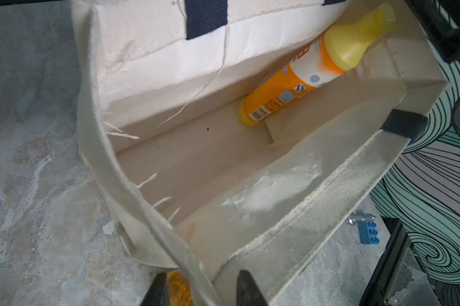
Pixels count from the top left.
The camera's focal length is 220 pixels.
Robot self-check: advance 44 centimeters in gripper direction; still short of the bottle at (331, 56)?
A: Yes
B: No
B
Which way should I jog the tool to line it up with the bottle at (331, 56), left or right?
A: right
B: left
A
Does pointing the jaws straight at the bottle at (331, 56) require an upward or a downward shift in the gripper camera image?
A: up
B: down
A
